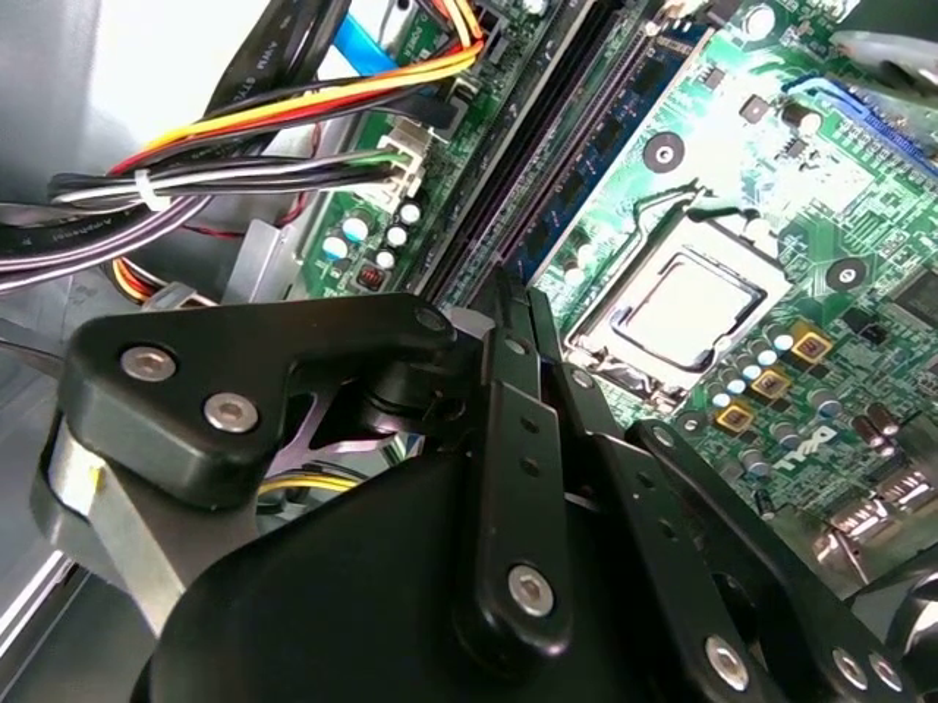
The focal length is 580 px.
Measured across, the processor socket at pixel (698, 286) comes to 66 millimeters.
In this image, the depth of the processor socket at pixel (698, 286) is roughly 188 millimeters.
